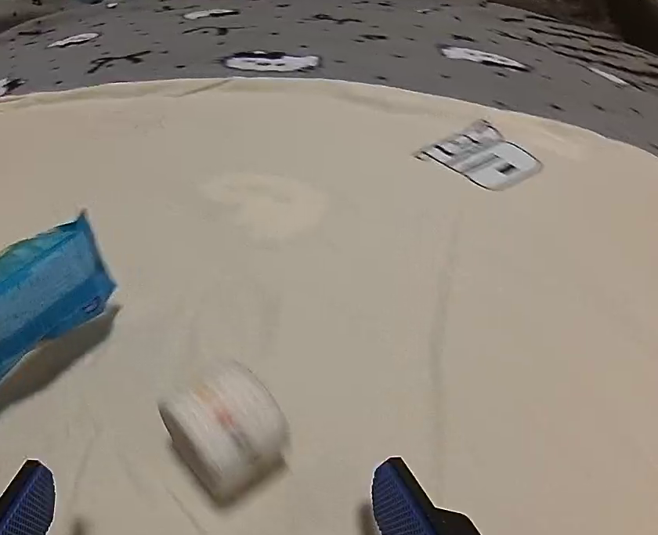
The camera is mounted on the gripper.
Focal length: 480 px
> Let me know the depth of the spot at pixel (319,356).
17 centimeters.
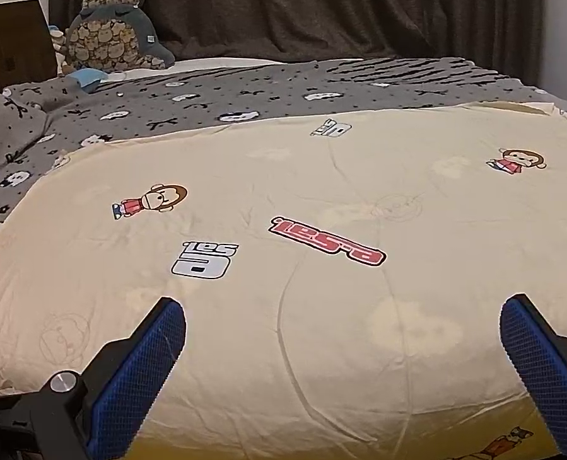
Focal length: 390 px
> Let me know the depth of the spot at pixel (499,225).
41 centimeters.
